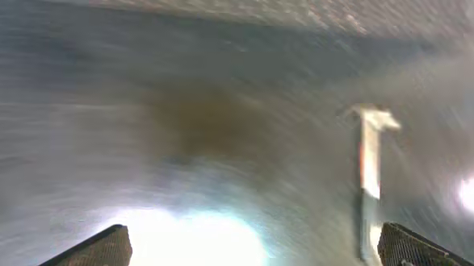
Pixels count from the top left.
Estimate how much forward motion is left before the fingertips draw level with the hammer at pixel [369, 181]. ~19.0 centimeters
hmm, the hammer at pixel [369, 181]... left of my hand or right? right
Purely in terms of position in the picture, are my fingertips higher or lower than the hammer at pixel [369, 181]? lower
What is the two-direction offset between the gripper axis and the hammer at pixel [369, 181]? right by 13.4 centimeters, down by 11.4 centimeters
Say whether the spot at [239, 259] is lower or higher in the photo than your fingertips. lower
